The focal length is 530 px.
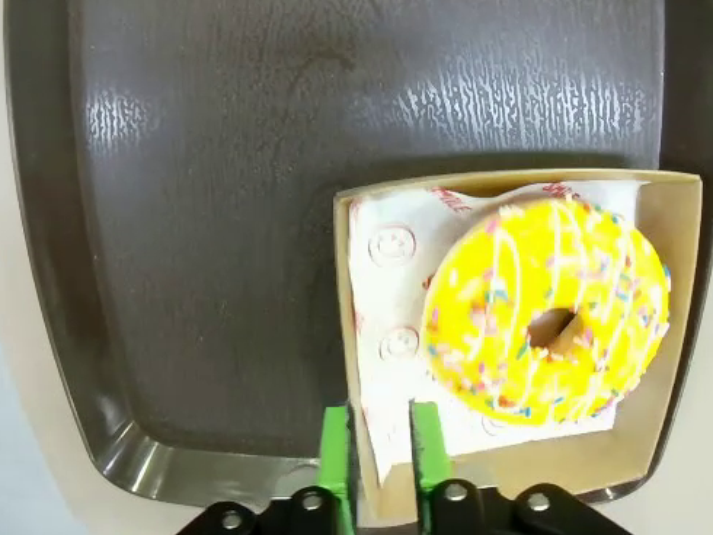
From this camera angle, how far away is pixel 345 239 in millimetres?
189

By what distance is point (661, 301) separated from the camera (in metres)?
0.179

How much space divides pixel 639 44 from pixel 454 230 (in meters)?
0.108

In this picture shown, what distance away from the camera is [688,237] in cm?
17.0

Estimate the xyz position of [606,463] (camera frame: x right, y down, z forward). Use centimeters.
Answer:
(11.8, 9.3, 21.9)

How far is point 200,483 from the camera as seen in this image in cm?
25.5

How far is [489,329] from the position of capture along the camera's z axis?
0.180 m

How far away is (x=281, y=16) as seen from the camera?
18.5cm

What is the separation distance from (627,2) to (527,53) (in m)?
0.049

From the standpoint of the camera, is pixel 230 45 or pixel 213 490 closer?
pixel 230 45

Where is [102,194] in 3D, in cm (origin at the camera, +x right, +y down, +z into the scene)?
(-11.4, -3.3, 21.6)

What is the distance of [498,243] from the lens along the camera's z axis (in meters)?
0.176

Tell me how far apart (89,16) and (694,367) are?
33.1cm

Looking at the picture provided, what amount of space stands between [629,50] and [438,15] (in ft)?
0.255

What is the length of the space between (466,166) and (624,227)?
0.065 m

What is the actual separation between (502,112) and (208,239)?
0.131 meters

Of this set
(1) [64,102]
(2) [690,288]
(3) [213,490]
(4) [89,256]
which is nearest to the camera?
(2) [690,288]

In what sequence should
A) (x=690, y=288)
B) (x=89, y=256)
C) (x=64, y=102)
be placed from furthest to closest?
(x=89, y=256) → (x=64, y=102) → (x=690, y=288)

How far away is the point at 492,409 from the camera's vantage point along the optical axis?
196 millimetres

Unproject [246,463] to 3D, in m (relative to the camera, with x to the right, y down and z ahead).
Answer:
(-0.058, 0.101, 0.258)

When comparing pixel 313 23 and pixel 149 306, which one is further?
pixel 149 306

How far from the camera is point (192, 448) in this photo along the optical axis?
262 mm
